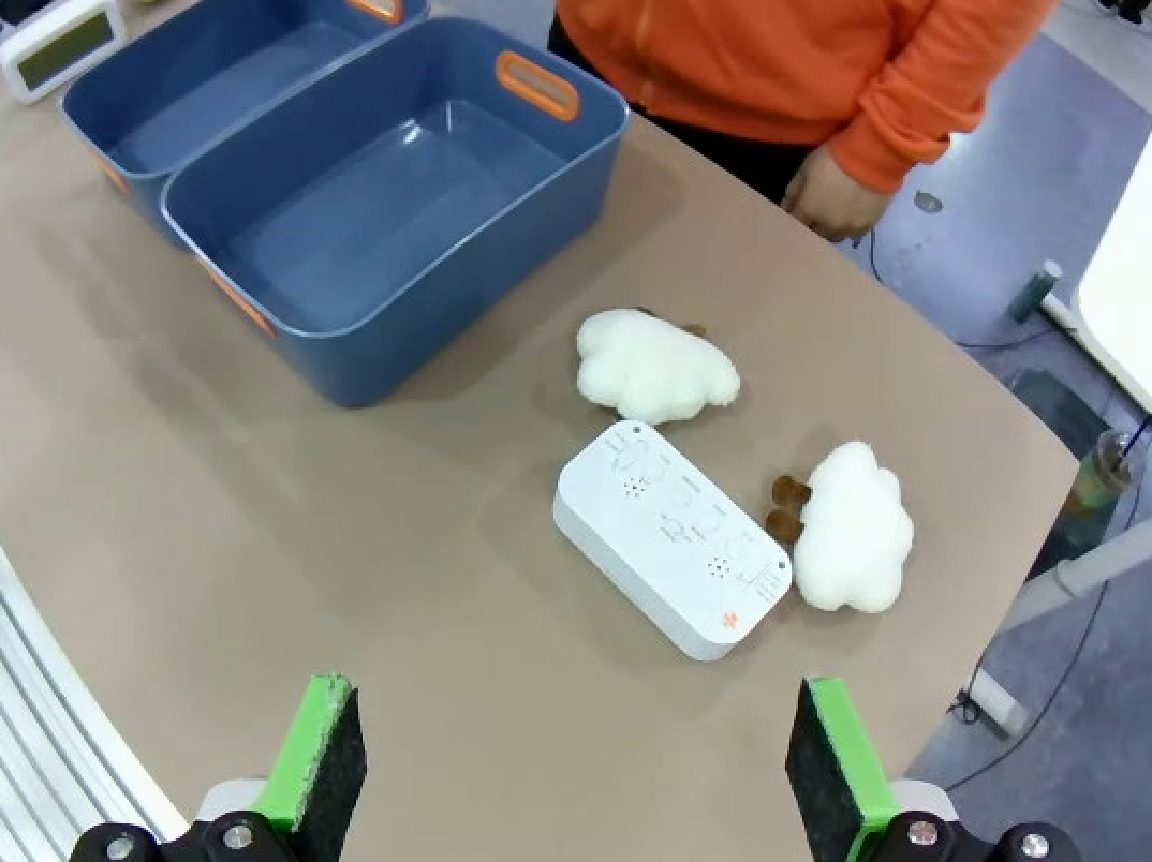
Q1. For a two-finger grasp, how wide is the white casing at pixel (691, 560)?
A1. 78 mm.

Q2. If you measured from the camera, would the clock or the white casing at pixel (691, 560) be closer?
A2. The white casing.

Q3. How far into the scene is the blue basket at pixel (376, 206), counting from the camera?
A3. 546 mm.

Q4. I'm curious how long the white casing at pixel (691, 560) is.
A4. 133 mm.

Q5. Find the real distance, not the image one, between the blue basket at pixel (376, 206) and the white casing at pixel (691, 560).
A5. 352 mm.

